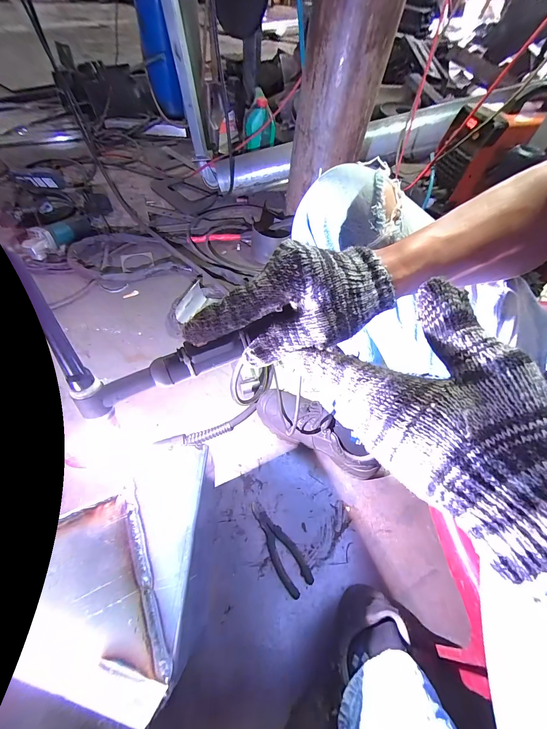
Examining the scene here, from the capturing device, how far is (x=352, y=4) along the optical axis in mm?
604

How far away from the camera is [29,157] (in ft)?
4.608

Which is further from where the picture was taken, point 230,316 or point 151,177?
point 151,177

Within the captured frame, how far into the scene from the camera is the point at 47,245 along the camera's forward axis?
0.899 metres

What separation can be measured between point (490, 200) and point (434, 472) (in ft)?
0.954

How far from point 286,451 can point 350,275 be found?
495 millimetres

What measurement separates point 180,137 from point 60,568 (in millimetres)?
2108

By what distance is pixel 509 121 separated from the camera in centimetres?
79.8

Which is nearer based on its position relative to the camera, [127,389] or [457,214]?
[127,389]

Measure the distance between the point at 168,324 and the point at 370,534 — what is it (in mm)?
713

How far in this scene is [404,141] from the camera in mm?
1027

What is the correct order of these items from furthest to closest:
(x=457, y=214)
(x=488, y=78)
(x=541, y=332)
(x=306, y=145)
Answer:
(x=488, y=78)
(x=306, y=145)
(x=541, y=332)
(x=457, y=214)

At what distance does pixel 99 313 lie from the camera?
2.721 ft

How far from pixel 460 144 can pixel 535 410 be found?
107.8cm

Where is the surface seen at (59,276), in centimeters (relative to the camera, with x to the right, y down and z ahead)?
(-67.5, -27.8, 88.6)

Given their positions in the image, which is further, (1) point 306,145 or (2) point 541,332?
(1) point 306,145

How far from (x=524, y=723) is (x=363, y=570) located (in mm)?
372

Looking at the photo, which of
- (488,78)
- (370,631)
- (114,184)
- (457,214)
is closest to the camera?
(457,214)

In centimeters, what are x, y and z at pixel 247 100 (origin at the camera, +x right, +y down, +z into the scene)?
(-12.9, -131.7, 139.7)

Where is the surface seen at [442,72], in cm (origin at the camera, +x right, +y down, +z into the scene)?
(96.8, -166.8, 160.4)

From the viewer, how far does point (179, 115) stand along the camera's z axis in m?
1.783

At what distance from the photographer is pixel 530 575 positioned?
140mm

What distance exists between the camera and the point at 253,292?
8.69 inches
